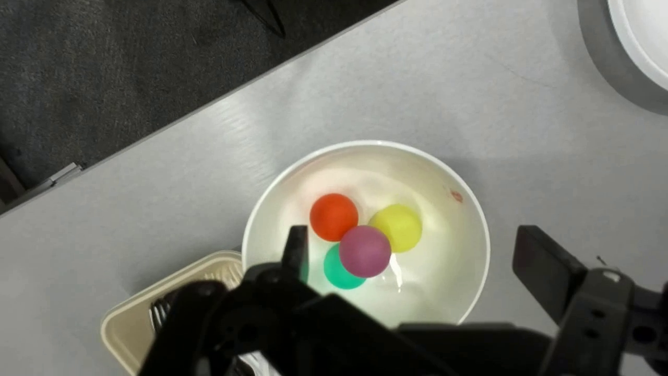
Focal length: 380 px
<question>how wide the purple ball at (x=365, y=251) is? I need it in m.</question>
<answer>about 0.041 meters</answer>
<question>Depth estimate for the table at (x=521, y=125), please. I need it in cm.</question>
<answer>about 32.4 centimeters</answer>
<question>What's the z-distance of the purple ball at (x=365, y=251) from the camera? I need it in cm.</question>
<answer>about 29.0 centimeters</answer>
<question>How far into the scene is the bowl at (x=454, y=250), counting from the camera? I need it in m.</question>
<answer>about 0.310 meters</answer>
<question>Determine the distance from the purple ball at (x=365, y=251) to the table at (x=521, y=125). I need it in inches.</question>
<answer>about 6.8 inches</answer>
